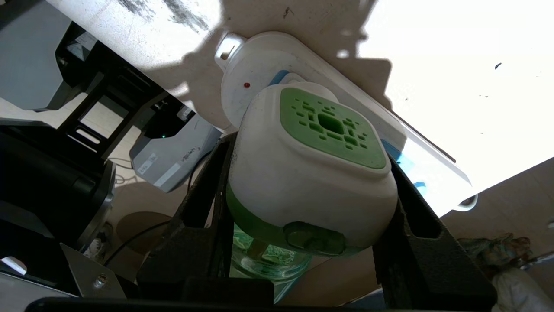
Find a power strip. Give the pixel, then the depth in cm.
<403, 147>, 18 centimeters

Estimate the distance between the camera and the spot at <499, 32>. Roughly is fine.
15 centimeters

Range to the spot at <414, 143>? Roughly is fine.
17 centimeters

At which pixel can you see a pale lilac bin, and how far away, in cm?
not in view

